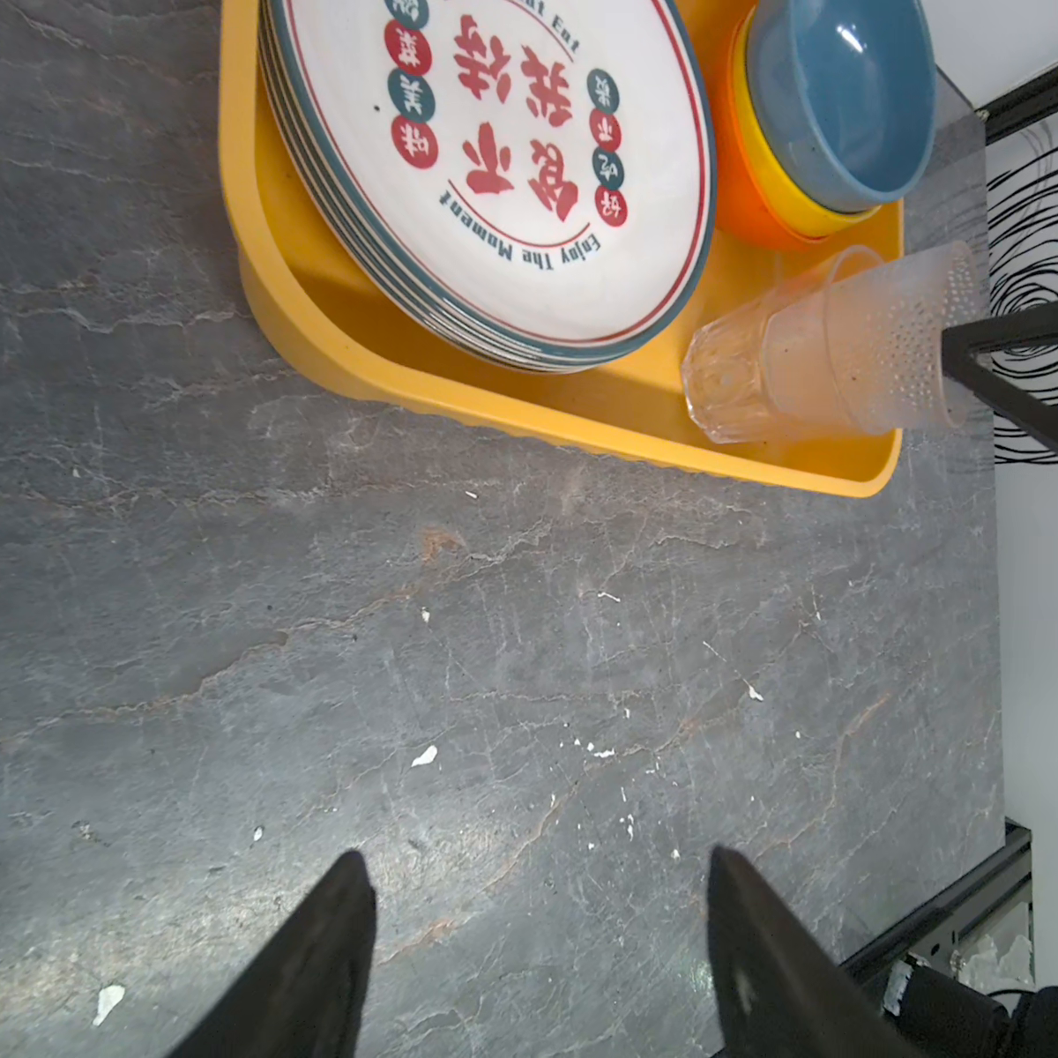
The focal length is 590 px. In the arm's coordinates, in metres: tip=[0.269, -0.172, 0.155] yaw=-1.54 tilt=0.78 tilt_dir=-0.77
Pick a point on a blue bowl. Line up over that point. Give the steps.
Blue bowl: at (840, 56)
Going straight down, the gripper lands at: (294, 705)
Error right in the image ≈ 0.244 m
Error up in the image ≈ 0.294 m
Image right, in the arm's axes = (cos(yaw), sin(yaw)) = (cos(-1.54), sin(-1.54)) = (0.031, -1.000)
Image up, in the arm's axes = (-sin(yaw), cos(yaw)) = (1.000, 0.031)
Move = error right × image right + error up × image up = 0.244 × (0.031, -1.000) + 0.294 × (1.000, 0.031) = (0.302, -0.235) m
Goal = tip + move = (0.269, -0.172) + (0.302, -0.235) = (0.571, -0.407) m
Distance to move = √(0.302² + (-0.235)²) = 0.383 m
Lined up before the move (within 0.02 m)? 0.383 ≥ 0.02, so no
